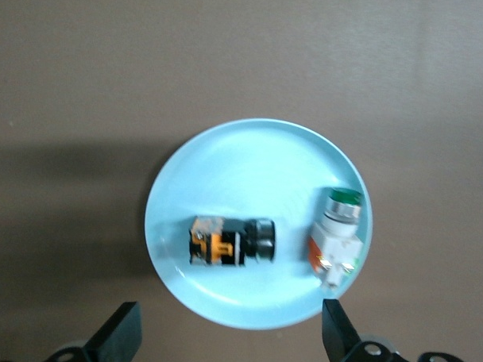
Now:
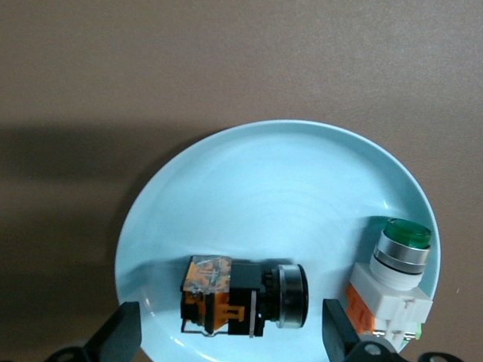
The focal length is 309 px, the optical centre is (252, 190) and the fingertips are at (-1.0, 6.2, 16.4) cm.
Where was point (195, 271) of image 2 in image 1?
[199, 224]
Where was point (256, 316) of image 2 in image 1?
[240, 251]
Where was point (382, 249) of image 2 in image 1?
[328, 207]
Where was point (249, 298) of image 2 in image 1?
[234, 238]
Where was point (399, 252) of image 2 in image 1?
[338, 208]
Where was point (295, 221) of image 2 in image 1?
[269, 191]
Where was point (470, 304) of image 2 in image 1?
[402, 254]
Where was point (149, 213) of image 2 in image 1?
[167, 185]
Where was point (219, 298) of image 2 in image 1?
[215, 238]
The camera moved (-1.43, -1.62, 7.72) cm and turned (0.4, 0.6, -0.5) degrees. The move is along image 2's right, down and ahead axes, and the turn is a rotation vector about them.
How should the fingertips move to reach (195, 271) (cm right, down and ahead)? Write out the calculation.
Match in image 1: (199, 224)
Lens distortion: small
Without the rotation = (199, 224) rotated by (-0.4, -0.6, 0.5) degrees = (195, 226)
Shift in y = 226 - 271 = -45 px
Pixels from centre = 226 - 190 = 36 px
Depth = (focal length · move down - pixels from centre · move ahead) / shift = (309 · (-1.62) - 36 · 7.72) / (-45) = (-500.58 - 277.92) / (-45) = -778.5 / (-45) = 17.3 cm
Right of the camera = (x - centre x) · depth / focal length = (195 - 252) · 17.3 / 309 = -3.2 cm
Down from the camera = (y - centre y) · depth / focal length = (271 - 190) · 17.3 / 309 = 4.5 cm
Offset = (right, down, depth) - fingertips = (-3.2, 4.5, 17.3) - (-1.0, 6.2, 16.4) = (-2.2, -1.7, 0.9) cm
Would closing now pinch that exact spot? maybe
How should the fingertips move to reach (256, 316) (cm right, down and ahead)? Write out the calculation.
Match in image 1: (240, 251)
Lens distortion: small
Without the rotation = (240, 251) rotated by (-0.4, -0.6, 0.5) degrees = (236, 253)
Shift in y = 253 - 316 = -63 px
Pixels from centre = 253 - 190 = 63 px
Depth = (focal length · move down - pixels from centre · move ahead) / shift = (309 · (-1.62) - 63 · 7.72) / (-63) = (-500.58 - 486.36) / (-63) = -986.94 / (-63) = 15.7 cm
Right of the camera = (x - centre x) · depth / focal length = (256 - 252) · 15.7 / 309 = 0.2 cm
Down from the camera = (y - centre y) · depth / focal length = (316 - 190) · 15.7 / 309 = 6.4 cm
Offset = (right, down, depth) - fingertips = (0.2, 6.4, 15.7) - (-1.0, 6.2, 16.4) = (1.2, 0.2, -0.7) cm
Would closing now pinch that exact spot? yes
